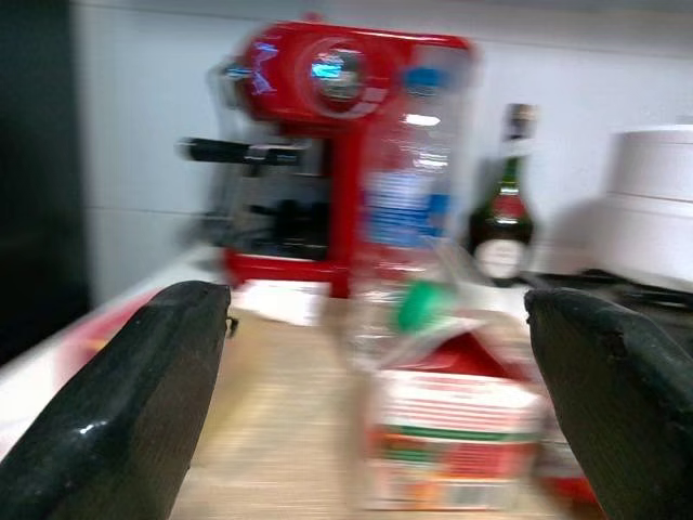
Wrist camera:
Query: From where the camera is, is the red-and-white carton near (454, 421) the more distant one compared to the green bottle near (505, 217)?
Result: no
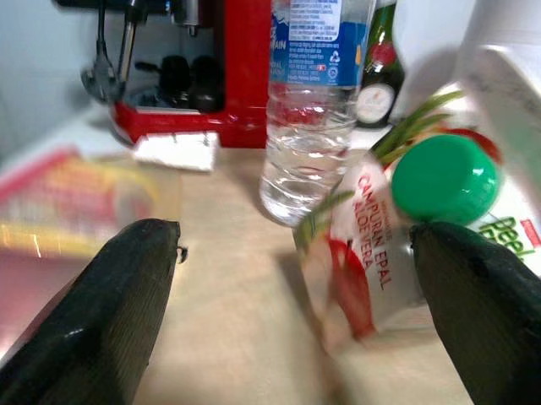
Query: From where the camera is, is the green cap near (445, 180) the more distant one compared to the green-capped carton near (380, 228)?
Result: no
